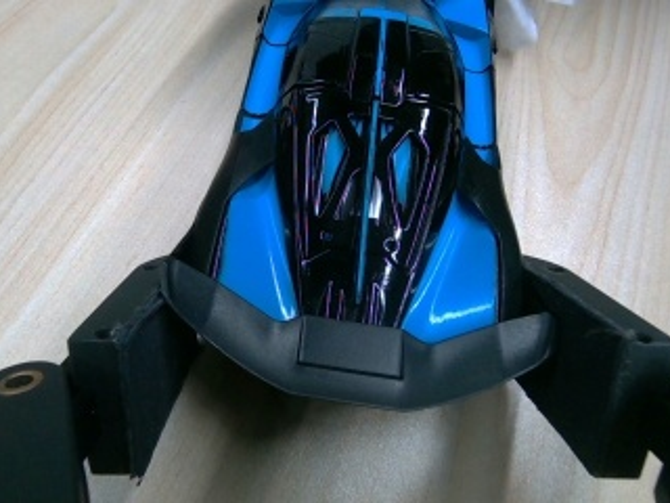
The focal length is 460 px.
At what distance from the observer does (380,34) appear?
3.59 inches

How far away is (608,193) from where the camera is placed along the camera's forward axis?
0.13 metres

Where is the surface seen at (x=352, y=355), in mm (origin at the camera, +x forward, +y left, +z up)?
(67, -2, -15)

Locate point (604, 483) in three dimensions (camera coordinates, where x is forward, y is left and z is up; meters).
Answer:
(0.090, -0.051, -0.044)

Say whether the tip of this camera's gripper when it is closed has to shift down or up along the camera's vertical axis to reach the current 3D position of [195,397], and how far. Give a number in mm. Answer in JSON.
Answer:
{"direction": "down", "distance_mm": 25}

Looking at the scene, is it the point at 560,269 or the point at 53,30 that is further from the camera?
the point at 53,30

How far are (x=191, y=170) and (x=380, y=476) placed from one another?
3.62 inches

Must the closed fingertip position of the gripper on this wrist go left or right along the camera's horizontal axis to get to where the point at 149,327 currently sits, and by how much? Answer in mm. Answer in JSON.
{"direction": "left", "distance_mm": 30}

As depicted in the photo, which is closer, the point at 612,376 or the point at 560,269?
the point at 612,376

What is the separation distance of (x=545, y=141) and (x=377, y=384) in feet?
0.36

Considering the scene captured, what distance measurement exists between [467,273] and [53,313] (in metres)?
0.10

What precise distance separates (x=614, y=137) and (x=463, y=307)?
10.4 centimetres

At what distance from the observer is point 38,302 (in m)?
0.11

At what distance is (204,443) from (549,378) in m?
0.07

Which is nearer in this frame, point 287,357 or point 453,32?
point 287,357

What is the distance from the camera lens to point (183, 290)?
7.1 cm

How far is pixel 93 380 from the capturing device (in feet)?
0.20

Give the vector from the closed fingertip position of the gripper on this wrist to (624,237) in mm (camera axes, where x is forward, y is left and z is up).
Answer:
(14, -76, 11)

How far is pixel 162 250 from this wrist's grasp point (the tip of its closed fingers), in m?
0.05

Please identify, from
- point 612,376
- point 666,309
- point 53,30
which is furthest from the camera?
point 53,30

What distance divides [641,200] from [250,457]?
126mm

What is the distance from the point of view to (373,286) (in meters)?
0.07

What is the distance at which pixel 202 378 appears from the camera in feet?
0.33

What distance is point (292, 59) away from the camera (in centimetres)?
9.5

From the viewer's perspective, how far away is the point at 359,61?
3.49 inches

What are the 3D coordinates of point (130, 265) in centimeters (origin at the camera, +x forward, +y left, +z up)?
(11.3, 5.2, -0.3)

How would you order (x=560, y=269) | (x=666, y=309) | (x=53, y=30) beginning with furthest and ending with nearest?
(x=53, y=30) > (x=666, y=309) > (x=560, y=269)
